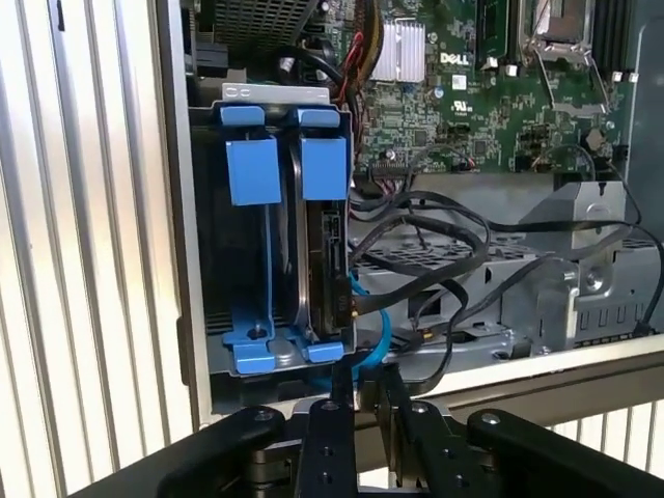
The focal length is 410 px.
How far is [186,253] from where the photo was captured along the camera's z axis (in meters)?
0.155

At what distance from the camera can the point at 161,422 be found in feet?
1.066

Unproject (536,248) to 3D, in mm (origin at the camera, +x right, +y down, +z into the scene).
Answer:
(161, -5, 320)

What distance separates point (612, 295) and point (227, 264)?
29.6 centimetres

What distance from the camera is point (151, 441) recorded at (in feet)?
1.063

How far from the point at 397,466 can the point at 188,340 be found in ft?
0.317

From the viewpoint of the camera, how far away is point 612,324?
0.317 m

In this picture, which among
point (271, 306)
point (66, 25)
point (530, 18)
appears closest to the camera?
point (271, 306)

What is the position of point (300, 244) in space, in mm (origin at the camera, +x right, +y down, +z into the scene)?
(-14, -5, 188)

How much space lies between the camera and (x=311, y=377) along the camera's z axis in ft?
0.617

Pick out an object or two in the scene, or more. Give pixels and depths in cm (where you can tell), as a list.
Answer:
- blue wire (386, 332)
- disk (324, 245): 18.7 cm

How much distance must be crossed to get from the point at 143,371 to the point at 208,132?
0.226m

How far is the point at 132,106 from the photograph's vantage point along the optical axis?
0.294 m

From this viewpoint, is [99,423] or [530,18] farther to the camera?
[530,18]

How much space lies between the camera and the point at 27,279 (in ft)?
0.933

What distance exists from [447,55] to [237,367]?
293 millimetres

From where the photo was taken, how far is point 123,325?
0.309 m

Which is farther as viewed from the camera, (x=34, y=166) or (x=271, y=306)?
(x=34, y=166)
